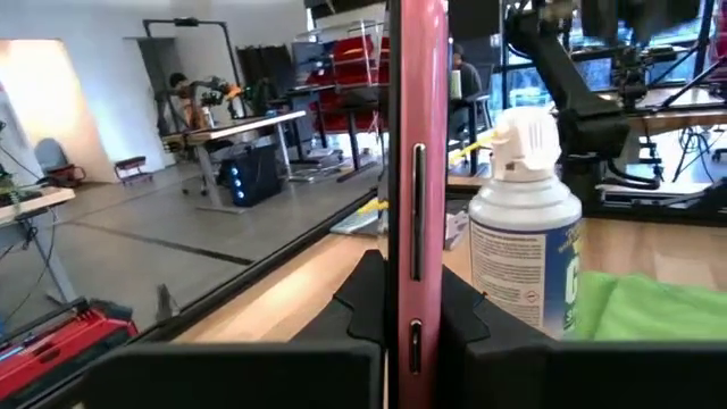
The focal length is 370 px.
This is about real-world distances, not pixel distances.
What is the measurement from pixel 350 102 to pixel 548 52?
3437 millimetres

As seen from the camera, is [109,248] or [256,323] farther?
[109,248]

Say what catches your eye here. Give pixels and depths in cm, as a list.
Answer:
- slim pink rectangular phone (414, 170): 6.7 cm

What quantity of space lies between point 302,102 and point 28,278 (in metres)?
3.24

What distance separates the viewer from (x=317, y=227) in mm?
643

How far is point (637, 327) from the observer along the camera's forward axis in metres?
0.32

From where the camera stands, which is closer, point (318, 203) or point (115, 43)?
point (318, 203)

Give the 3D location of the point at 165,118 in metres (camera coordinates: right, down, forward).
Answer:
(-2.045, -0.911, 3.722)

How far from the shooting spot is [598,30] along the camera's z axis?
335mm

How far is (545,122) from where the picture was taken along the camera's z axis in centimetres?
21.2

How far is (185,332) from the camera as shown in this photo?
0.42m

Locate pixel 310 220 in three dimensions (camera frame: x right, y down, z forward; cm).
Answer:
(-48.5, 11.3, 322.7)

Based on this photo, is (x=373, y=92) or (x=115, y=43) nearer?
(x=373, y=92)

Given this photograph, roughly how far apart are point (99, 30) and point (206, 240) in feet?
12.46

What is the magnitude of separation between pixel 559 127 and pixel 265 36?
5.31m

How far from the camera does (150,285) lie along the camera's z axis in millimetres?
2491

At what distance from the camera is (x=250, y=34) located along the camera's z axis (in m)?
4.96

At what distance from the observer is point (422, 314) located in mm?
69
